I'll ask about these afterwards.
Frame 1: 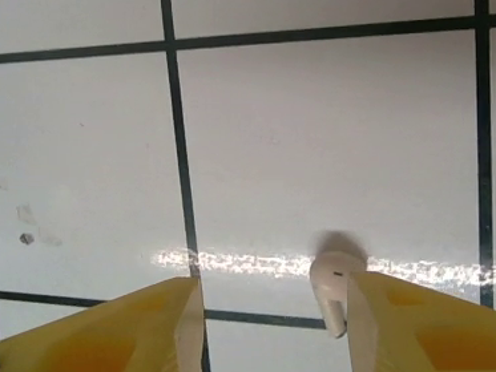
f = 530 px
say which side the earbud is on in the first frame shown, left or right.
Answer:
right
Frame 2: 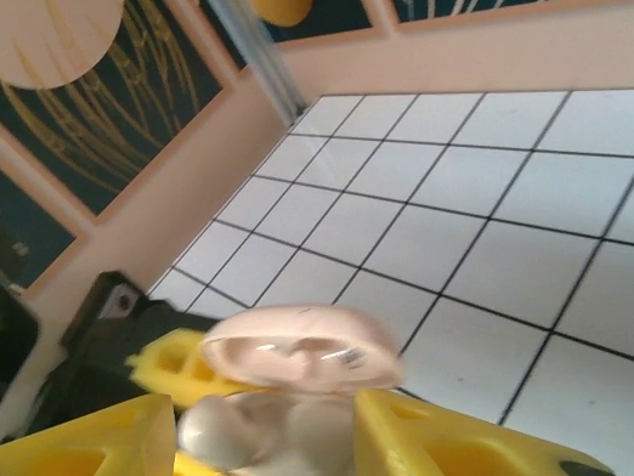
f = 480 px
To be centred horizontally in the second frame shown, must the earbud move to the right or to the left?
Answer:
right
